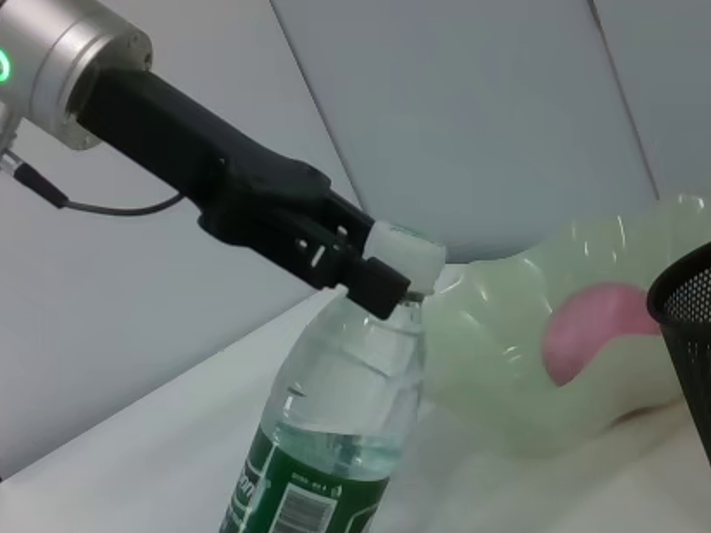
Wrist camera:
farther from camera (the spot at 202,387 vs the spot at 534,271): The spot at 202,387.
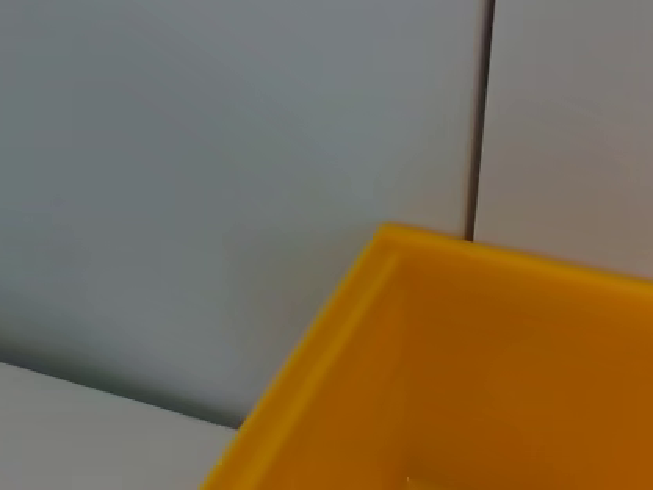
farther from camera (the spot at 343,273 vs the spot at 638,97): The spot at 343,273.
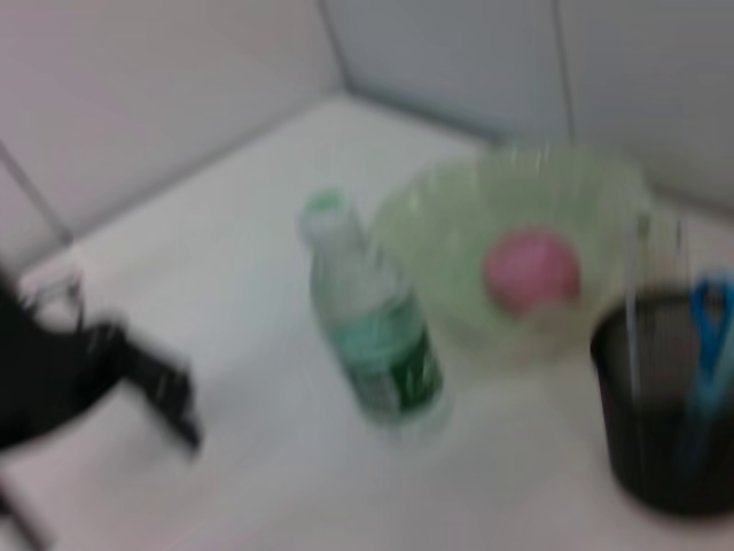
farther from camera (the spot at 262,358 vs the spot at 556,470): The spot at 262,358.
